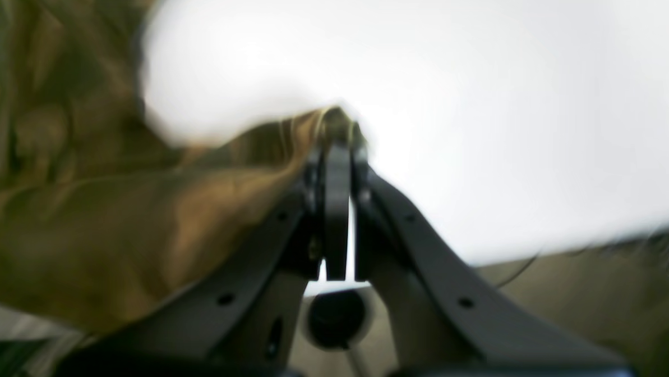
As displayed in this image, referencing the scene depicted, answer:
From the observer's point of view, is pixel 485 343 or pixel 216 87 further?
pixel 216 87

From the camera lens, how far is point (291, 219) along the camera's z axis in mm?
83

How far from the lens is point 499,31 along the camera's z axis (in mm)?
200

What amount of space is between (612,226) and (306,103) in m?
0.28

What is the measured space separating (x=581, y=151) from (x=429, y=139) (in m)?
0.14

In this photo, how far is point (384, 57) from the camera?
184mm

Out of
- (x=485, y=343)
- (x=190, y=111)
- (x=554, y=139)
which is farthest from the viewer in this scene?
(x=554, y=139)

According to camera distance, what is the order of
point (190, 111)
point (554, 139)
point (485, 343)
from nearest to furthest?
1. point (485, 343)
2. point (190, 111)
3. point (554, 139)

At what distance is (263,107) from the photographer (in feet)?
0.56

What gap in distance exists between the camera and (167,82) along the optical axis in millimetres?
158

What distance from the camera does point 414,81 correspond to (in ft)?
0.62

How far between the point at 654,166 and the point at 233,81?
34.5 centimetres

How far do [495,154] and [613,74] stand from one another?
0.12 metres

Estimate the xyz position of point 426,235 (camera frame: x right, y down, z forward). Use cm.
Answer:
(2.2, 1.1, 7.4)

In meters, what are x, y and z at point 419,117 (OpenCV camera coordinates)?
(0.054, -0.045, 0.194)

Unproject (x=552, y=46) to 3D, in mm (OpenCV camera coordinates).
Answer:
(154, -100, 212)

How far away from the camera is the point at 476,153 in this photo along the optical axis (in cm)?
20.8

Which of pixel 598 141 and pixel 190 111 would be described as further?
pixel 598 141

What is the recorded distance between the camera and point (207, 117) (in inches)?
6.44

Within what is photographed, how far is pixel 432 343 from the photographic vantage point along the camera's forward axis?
60mm

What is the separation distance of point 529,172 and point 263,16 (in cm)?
20.6

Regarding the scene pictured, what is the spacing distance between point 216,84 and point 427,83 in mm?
125
